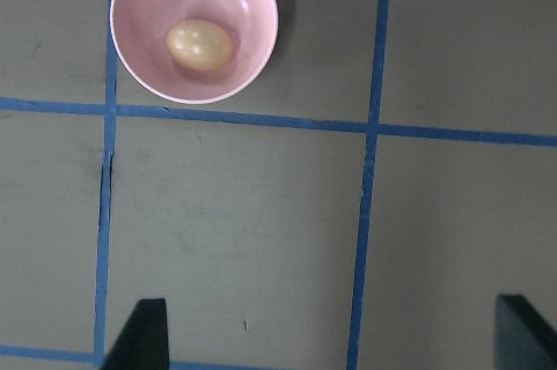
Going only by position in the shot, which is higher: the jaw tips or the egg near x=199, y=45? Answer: In the shot, the egg near x=199, y=45 appears higher than the jaw tips.
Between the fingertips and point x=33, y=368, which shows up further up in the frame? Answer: The fingertips are further up in the frame.
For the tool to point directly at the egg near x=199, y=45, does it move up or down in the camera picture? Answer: Head up to aim at the egg near x=199, y=45.
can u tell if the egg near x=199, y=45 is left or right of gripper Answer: Left!
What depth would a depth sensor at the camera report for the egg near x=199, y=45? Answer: The egg near x=199, y=45 sits about 448 mm away.
